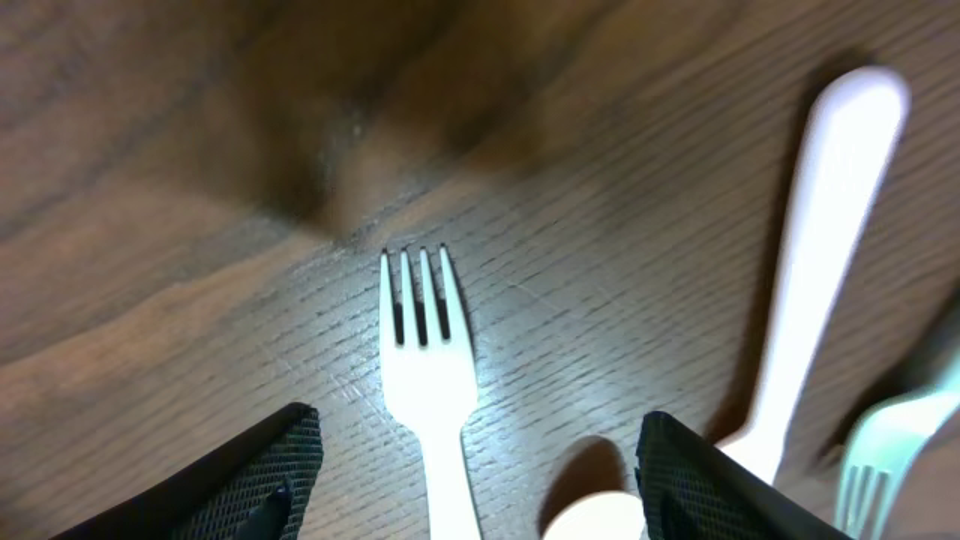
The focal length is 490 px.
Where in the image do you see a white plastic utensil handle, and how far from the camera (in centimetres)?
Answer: (818, 270), 13.7 centimetres
